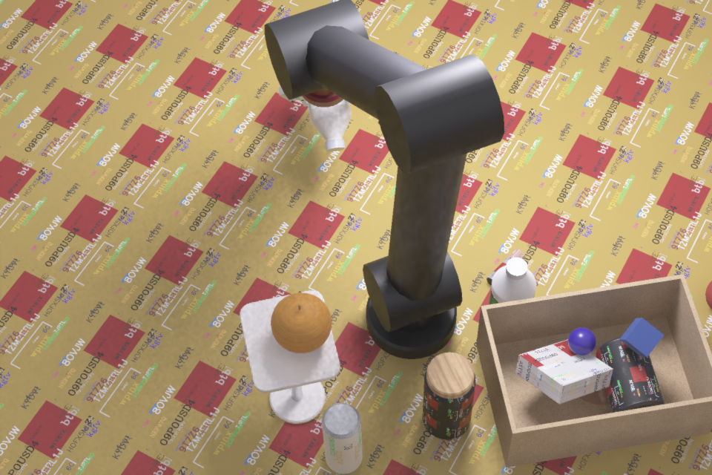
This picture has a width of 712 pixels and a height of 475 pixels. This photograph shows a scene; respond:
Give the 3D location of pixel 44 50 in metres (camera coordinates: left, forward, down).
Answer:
(0.551, 2.280, -0.331)

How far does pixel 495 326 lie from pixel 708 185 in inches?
18.49

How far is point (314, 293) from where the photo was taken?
178.8cm

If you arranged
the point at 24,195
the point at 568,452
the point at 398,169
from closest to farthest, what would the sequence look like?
the point at 398,169 < the point at 568,452 < the point at 24,195

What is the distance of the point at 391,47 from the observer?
7.433 feet

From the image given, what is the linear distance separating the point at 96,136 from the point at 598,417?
96.8cm

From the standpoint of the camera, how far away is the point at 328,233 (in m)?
2.06

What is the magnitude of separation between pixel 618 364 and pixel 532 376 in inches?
4.97

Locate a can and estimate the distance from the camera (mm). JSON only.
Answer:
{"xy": [629, 378], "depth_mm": 1828}

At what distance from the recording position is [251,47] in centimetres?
227.2

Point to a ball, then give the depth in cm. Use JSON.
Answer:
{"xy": [581, 341], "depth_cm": 183.6}

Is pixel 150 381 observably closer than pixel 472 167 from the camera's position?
Yes

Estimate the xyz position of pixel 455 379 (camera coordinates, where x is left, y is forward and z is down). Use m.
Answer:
(-0.135, 1.754, 0.193)

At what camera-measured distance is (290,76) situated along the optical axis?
5.390 ft

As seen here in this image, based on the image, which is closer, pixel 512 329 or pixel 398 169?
pixel 398 169

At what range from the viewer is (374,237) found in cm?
205.7

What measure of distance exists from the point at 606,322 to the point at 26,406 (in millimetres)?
876

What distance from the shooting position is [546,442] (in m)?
1.79

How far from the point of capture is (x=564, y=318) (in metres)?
1.91
